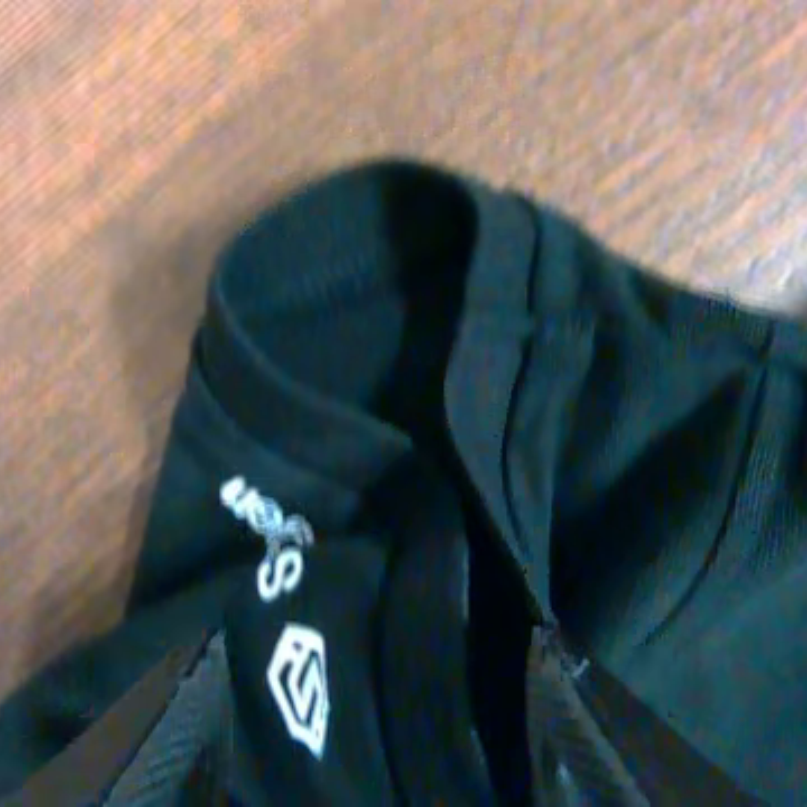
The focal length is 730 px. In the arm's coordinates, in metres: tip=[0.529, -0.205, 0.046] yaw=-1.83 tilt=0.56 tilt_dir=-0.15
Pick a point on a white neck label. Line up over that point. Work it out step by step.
White neck label: pixel (297, 682)
Where the gripper would land: (390, 616)
Gap right in the image ≈ -0.016 m
Gap up in the image ≈ -0.013 m
Image right, in the arm's axes = (cos(yaw), sin(yaw)) = (cos(-1.83), sin(-1.83)) = (-0.256, -0.967)
Image up, in the arm's axes = (-sin(yaw), cos(yaw)) = (0.967, -0.256)
Move = gap right * image right + gap up * image up = -0.016 * (-0.256, -0.967) + (-0.013) * (0.967, -0.256) = (-0.008, 0.019) m
Target = tip + move = (0.529, -0.205) + (-0.008, 0.019) = (0.521, -0.186) m
Length of the move = sqrt((-0.008)^2 + 0.019^2) = 0.021 m
Lined up to begin with (within 0.02 m)? 0.021 >= 0.02, so no
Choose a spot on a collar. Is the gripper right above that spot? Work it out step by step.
Collar: pixel (339, 337)
Where the gripper would land: (390, 616)
Gap right in the image ≈ -0.010 m
Gap up in the image ≈ 0.051 m
Image right, in the arm's axes = (cos(yaw), sin(yaw)) = (cos(-1.83), sin(-1.83)) = (-0.256, -0.967)
Image up, in the arm's axes = (-sin(yaw), cos(yaw)) = (0.967, -0.256)
Move = gap right * image right + gap up * image up = -0.010 * (-0.256, -0.967) + 0.051 * (0.967, -0.256) = (0.052, -0.003) m
Target = tip + move = (0.529, -0.205) + (0.052, -0.003) = (0.581, -0.208) m
Length of the move = sqrt(0.052^2 + (-0.003)^2) = 0.052 m
Lined up (within 0.02 m)? 0.052 >= 0.02, so no
